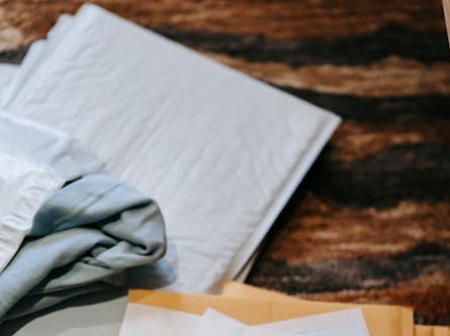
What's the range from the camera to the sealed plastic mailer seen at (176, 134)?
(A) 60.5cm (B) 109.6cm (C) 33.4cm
B
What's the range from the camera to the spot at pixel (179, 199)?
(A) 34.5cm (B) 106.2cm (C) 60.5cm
B
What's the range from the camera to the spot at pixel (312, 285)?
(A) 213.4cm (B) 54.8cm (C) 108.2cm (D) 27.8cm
C
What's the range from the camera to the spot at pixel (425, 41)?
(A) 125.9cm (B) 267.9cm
A
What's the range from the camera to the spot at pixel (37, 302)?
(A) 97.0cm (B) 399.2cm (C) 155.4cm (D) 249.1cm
A
